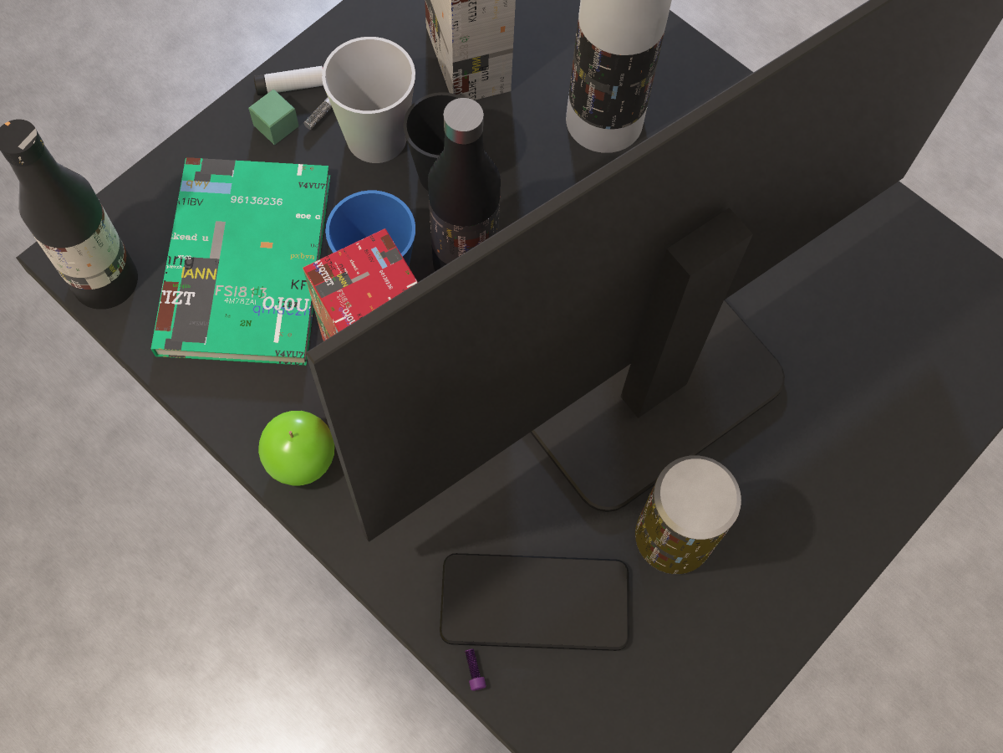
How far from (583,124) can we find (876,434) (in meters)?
0.39

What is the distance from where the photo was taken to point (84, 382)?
2.00 metres

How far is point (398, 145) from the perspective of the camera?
1.13 meters

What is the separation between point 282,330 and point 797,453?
0.47 m

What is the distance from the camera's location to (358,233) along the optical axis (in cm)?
107.8

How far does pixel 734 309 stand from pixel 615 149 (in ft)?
0.65

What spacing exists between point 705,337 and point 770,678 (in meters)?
0.28

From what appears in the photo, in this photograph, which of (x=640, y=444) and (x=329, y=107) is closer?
(x=640, y=444)

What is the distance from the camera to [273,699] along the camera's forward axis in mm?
1815

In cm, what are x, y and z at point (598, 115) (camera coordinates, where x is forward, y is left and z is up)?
(110.5, -9.0, 24.1)

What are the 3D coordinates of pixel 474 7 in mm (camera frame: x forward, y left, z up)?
(1051, 24, 324)

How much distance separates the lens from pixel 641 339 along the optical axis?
0.93m

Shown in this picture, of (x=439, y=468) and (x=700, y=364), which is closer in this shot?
(x=439, y=468)

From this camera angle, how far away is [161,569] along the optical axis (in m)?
1.89

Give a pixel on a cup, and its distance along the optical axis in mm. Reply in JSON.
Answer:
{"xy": [370, 88], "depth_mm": 1137}

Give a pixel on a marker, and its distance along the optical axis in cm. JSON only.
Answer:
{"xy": [288, 80], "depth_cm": 116.2}

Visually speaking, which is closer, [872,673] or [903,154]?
[903,154]

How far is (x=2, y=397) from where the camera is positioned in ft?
6.53

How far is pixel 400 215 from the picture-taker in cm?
104.7
